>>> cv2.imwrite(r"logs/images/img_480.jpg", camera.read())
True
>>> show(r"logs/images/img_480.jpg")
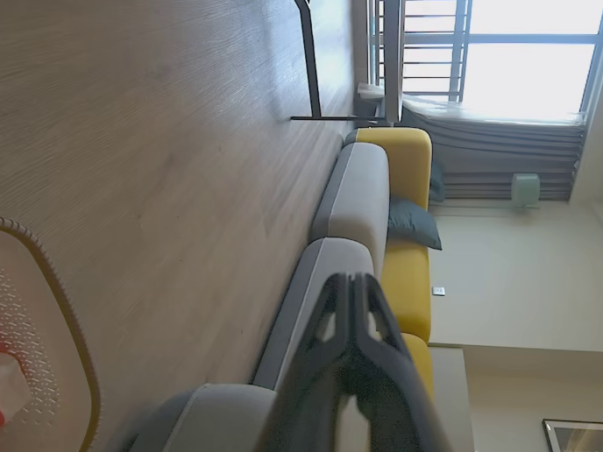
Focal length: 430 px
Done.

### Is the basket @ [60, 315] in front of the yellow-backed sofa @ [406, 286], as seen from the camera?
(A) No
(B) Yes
(B) Yes

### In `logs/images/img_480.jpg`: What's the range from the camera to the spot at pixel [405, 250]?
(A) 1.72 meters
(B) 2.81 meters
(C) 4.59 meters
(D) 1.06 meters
(B) 2.81 meters

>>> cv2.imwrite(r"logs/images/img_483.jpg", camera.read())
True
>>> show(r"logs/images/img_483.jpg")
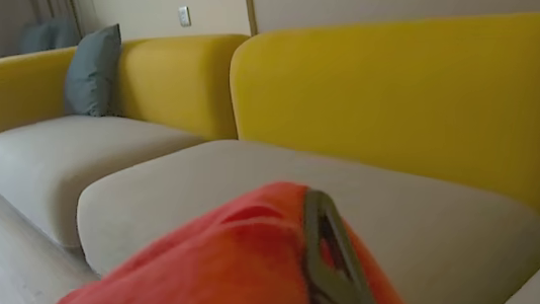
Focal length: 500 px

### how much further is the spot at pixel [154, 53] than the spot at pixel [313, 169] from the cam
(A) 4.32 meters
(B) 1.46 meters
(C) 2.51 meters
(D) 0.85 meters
(D) 0.85 meters

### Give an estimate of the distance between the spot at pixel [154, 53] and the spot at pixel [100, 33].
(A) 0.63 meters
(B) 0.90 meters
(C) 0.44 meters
(C) 0.44 meters

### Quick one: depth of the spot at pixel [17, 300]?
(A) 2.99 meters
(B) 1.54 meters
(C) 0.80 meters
(B) 1.54 meters

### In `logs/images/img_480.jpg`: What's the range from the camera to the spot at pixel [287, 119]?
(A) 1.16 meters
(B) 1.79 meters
(B) 1.79 meters

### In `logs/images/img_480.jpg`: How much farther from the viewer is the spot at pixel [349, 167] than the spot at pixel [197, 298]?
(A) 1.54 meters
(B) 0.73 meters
(A) 1.54 meters

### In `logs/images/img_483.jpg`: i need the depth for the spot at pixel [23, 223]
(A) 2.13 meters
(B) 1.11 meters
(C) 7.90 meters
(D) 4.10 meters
(A) 2.13 meters

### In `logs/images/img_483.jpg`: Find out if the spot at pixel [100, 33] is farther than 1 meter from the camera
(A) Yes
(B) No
(A) Yes

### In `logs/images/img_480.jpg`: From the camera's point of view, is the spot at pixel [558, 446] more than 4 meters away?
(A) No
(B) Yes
(A) No

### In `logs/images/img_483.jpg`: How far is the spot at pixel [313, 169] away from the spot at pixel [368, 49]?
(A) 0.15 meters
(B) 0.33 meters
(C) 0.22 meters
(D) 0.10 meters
(B) 0.33 meters

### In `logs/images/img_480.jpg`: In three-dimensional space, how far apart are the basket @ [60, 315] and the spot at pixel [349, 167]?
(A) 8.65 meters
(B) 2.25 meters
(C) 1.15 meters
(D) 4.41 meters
(B) 2.25 meters

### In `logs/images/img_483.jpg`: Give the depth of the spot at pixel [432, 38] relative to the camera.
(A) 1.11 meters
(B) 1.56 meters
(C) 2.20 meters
(A) 1.11 meters

